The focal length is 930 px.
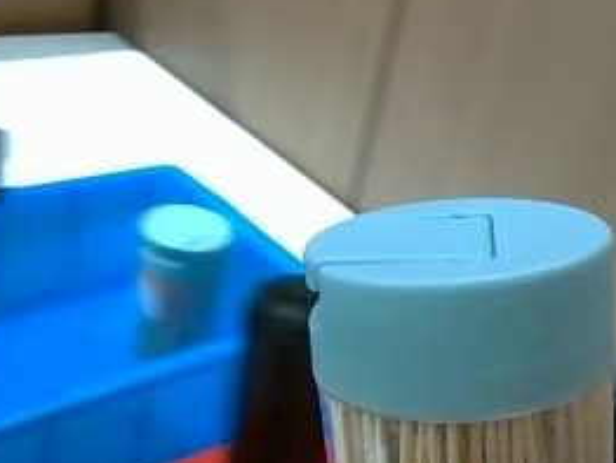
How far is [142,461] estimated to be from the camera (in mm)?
461

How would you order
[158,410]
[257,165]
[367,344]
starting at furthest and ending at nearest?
[257,165] → [158,410] → [367,344]

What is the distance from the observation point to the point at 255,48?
2.635 ft

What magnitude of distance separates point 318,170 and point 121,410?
37.7 cm

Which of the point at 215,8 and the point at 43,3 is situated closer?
the point at 215,8

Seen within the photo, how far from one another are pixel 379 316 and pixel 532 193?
1.655 feet

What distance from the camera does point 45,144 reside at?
75.1cm

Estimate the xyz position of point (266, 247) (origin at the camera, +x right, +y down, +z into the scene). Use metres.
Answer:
(-0.022, 0.009, 0.537)

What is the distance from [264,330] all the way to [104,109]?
53.5 cm

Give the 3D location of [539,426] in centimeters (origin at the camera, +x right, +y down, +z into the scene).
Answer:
(3.1, 2.6, 12.0)

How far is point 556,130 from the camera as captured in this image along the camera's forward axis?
1.895ft

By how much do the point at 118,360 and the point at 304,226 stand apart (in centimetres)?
21.2

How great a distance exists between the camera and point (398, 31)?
2.198ft

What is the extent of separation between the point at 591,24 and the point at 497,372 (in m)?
0.473

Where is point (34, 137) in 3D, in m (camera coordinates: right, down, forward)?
(-0.209, -0.073, 0.759)

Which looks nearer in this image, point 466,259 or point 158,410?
point 466,259

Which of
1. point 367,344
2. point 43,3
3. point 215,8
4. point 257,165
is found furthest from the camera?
point 43,3

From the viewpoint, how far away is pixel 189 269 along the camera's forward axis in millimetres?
505

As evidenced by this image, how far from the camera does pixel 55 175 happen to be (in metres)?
0.717

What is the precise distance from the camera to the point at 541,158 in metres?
0.590

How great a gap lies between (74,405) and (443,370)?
0.319 meters

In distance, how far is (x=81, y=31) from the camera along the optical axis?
980 mm

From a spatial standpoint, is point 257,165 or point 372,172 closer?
point 372,172
